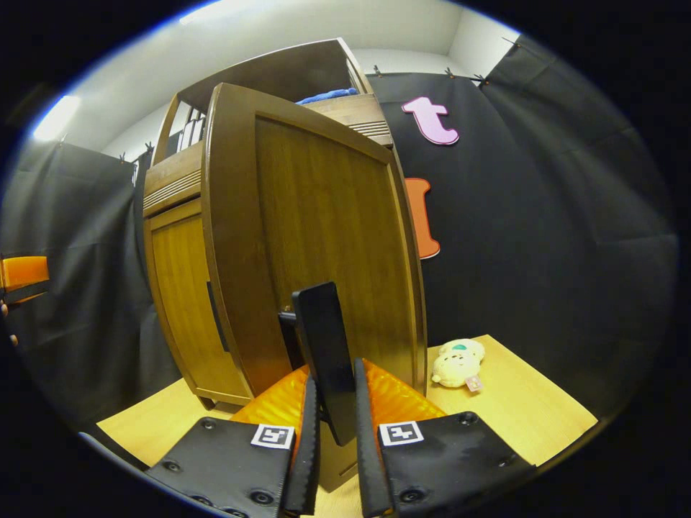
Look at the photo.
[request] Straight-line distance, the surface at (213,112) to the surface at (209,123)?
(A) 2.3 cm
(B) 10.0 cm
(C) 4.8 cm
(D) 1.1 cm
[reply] (D)
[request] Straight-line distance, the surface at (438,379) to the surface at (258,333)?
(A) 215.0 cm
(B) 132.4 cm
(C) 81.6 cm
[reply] (C)
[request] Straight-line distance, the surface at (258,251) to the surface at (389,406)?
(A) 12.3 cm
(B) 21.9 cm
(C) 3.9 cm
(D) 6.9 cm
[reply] (A)
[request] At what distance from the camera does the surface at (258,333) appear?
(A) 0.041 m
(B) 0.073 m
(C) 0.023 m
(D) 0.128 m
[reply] (D)
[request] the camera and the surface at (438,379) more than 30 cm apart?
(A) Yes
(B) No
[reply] (A)
